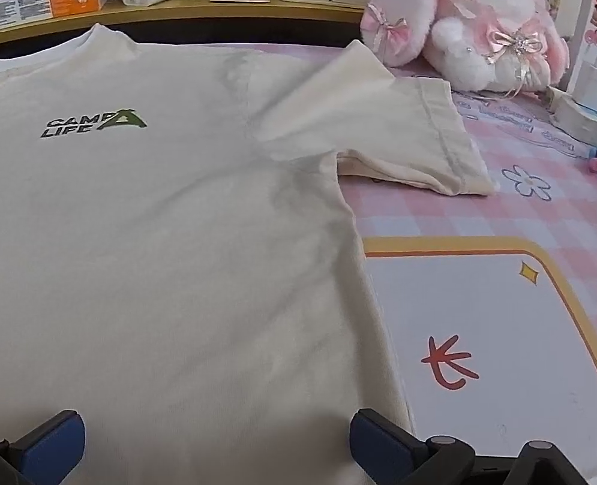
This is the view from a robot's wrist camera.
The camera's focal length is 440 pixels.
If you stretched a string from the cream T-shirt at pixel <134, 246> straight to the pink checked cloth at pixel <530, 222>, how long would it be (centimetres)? It's about 24.5 cm.
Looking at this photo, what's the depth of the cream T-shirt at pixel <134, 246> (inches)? 8.2 in, roughly.
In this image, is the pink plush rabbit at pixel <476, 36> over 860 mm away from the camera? No.
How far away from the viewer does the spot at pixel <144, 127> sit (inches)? Around 11.5 in.
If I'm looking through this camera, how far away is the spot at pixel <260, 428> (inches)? Looks like 5.9 in.
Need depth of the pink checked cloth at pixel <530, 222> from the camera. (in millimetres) Around 271 mm.
